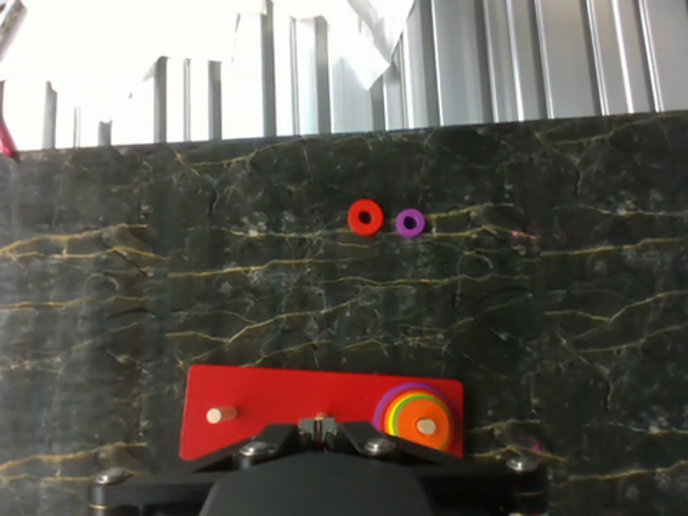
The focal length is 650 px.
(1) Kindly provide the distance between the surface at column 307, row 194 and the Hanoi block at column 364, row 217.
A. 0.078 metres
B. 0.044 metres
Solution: B. 0.044 metres
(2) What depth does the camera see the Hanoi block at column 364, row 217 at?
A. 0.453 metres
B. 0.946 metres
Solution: A. 0.453 metres
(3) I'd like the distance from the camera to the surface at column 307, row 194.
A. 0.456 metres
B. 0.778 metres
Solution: A. 0.456 metres
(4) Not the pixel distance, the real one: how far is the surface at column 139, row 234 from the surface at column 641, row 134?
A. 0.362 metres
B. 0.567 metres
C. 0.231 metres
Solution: A. 0.362 metres
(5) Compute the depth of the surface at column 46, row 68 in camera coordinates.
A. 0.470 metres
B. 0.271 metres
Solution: A. 0.470 metres
